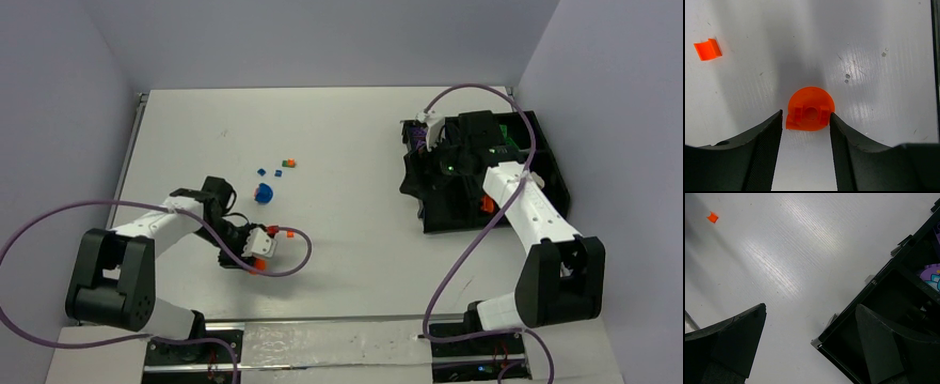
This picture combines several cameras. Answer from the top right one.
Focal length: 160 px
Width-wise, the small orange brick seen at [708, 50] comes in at 0.019m.
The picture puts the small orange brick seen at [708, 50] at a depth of 0.143m.
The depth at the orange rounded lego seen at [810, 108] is 0.149m.
